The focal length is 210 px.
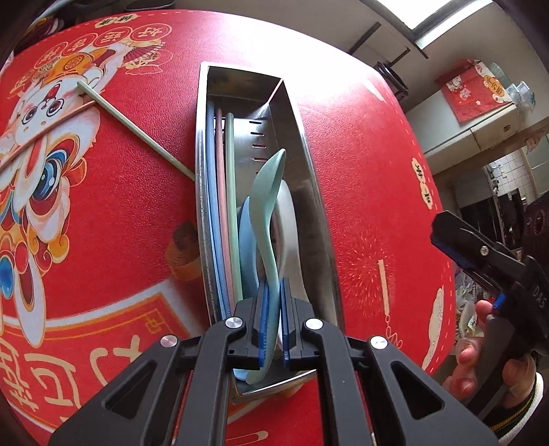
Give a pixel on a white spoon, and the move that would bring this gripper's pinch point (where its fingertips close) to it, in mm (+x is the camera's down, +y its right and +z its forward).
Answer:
(287,220), offset (-41, 11, 29)

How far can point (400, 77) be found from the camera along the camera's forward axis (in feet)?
3.60

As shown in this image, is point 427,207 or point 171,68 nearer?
point 171,68

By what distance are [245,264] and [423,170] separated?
0.45m

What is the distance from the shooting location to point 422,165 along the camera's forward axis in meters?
0.38

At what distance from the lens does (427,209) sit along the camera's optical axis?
333mm

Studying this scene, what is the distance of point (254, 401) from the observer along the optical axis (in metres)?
0.14

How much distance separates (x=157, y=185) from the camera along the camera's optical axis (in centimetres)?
15.2

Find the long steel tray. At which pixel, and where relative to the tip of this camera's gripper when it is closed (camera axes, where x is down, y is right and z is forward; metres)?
(305, 156), offset (-0.095, 0.028, 0.038)

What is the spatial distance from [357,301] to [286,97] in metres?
0.23

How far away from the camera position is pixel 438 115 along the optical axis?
108.6 centimetres

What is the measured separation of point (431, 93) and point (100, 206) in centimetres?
219.6

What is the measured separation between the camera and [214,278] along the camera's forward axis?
117 mm

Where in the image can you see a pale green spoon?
[266, 206]

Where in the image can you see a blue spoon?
[247,233]

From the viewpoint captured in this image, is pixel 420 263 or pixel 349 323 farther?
pixel 420 263

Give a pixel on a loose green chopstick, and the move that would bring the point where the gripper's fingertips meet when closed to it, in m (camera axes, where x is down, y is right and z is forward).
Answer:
[137,130], offset (-0.124, -0.123, 0.019)

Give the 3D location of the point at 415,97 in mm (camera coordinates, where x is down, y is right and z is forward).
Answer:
(-1155, 1262, 1278)

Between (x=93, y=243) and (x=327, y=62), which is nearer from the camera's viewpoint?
(x=93, y=243)

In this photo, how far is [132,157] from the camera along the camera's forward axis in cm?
14.6

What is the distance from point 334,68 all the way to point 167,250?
1.468 ft

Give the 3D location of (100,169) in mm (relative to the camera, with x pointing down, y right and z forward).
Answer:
(-50, -148, 132)
